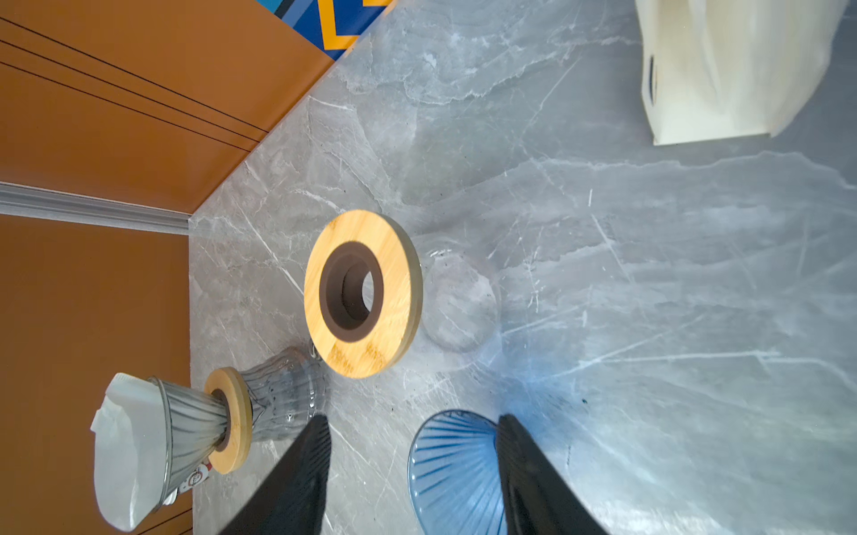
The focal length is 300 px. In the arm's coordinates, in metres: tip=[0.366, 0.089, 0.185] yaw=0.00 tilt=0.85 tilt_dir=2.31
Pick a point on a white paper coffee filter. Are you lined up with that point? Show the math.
White paper coffee filter: pixel (129, 424)
Spot straight below the gripper: (551, 350)
Error right in the picture ~ -0.277 m
Error up in the picture ~ -0.056 m
Picture right, in the arm's axes = (cos(yaw), sin(yaw)) = (cos(0.00), sin(0.00)) = (1.000, 0.000)
Picture up, in the arm's axes = (-sin(yaw), cos(yaw)) = (0.000, 1.000)
Move = error right * picture right + error up * picture up = -0.277 * (1.000, 0.000) + (-0.056) * (0.000, 1.000) = (-0.277, -0.056) m
Goal = tip + move = (0.366, 0.089) + (-0.277, -0.056) = (0.089, 0.033) m
Distance to move = sqrt((-0.277)**2 + (-0.056)**2) = 0.283 m
Lined up (within 0.02 m)? 0.283 >= 0.02, so no
